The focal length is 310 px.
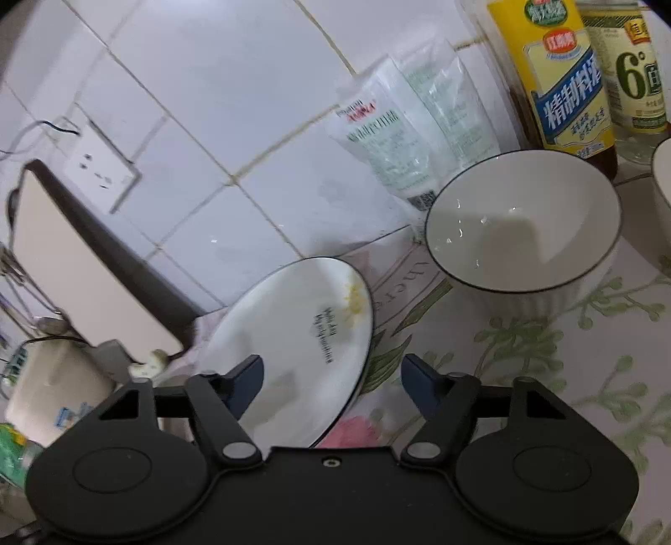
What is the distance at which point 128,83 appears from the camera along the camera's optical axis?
20.4 cm

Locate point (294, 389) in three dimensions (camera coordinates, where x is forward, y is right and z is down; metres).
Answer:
(0.242, -0.030, 0.079)

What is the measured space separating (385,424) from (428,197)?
163mm

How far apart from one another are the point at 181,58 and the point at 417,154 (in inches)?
8.70

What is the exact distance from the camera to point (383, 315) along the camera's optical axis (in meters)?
0.243

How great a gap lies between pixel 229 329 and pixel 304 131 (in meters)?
0.211

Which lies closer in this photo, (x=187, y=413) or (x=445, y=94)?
(x=187, y=413)

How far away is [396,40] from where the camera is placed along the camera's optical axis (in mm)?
181

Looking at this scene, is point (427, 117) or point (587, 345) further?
point (427, 117)

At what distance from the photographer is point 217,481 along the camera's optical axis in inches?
1.90

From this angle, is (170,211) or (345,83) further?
(170,211)

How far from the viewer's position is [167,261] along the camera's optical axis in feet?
1.229

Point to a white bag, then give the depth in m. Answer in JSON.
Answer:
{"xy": [415, 126], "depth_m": 0.200}

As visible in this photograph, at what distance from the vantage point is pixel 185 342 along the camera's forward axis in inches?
16.03

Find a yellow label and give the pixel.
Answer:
[562,80]

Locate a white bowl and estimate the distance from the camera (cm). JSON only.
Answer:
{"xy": [524, 227], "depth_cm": 17.9}

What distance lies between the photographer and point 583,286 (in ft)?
0.352

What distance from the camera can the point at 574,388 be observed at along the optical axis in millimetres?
121

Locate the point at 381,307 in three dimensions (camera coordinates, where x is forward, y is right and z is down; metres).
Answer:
(0.250, 0.040, 0.013)

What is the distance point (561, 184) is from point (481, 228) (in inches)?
2.56
